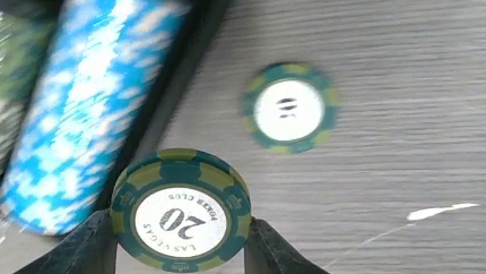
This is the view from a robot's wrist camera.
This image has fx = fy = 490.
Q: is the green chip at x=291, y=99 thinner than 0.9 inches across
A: Nope
